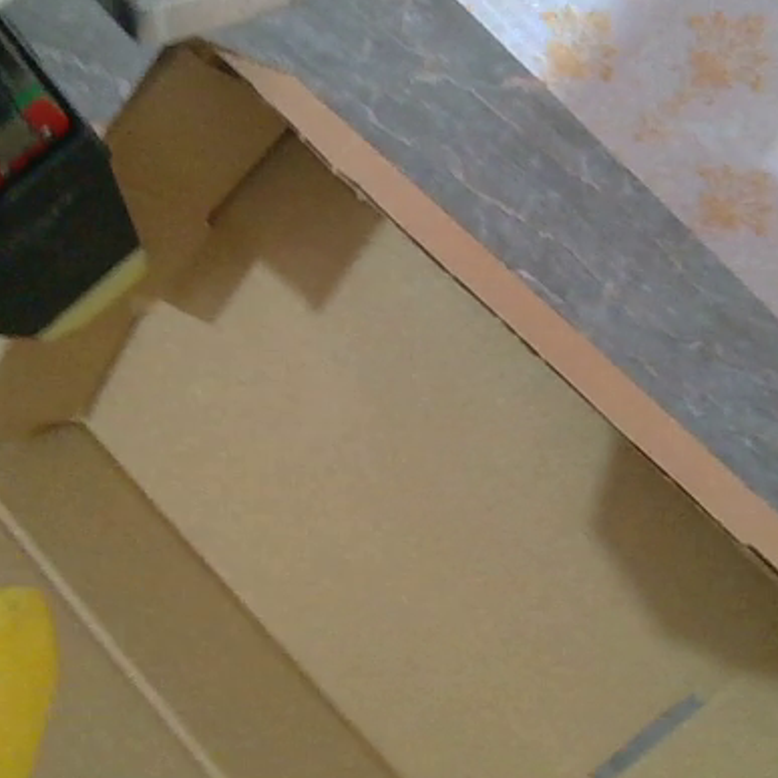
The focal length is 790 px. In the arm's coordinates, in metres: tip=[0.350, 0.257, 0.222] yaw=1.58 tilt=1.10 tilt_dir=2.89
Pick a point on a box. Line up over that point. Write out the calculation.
Box: at (364, 553)
Going straight down, the gripper lands at: (153, 758)
Gap right in the picture ≈ 0.048 m
Gap up in the picture ≈ 0.057 m
Picture right, in the arm's axes = (cos(yaw), sin(yaw)) = (cos(1.58), sin(1.58)) = (-0.009, 1.000)
Picture up, in the arm's axes = (-sin(yaw), cos(yaw)) = (-1.000, -0.009)
Move = gap right × picture right + gap up × picture up = 0.048 × (-0.009, 1.000) + 0.057 × (-1.000, -0.009) = (-0.057, 0.047) m
New position = tip + move = (0.350, 0.257) + (-0.057, 0.047) = (0.293, 0.304) m
Distance to move = √((-0.057)² + 0.047²) = 0.074 m
Lined up already (within 0.02 m)? 0.074 ≥ 0.02, so no
